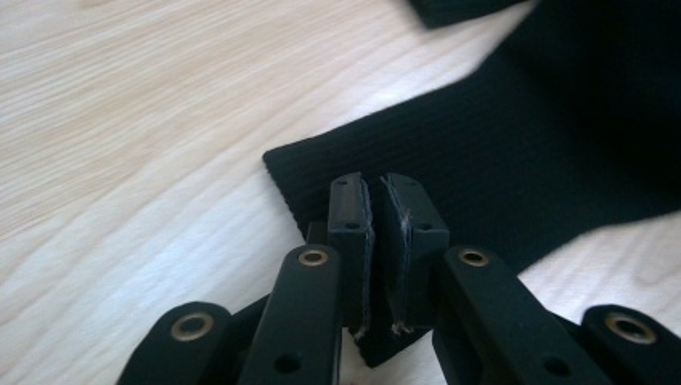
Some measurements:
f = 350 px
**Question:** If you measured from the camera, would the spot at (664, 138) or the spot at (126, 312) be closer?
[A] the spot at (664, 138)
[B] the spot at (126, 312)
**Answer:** [B]

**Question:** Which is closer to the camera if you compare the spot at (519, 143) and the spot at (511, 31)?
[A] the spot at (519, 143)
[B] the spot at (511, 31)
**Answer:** [A]

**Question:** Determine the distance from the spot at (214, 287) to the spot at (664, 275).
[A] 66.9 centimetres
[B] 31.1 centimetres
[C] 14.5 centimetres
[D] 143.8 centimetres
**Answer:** [C]

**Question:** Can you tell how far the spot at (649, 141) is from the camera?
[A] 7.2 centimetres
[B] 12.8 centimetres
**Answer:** [B]

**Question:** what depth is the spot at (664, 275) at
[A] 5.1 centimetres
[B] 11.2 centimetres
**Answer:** [B]

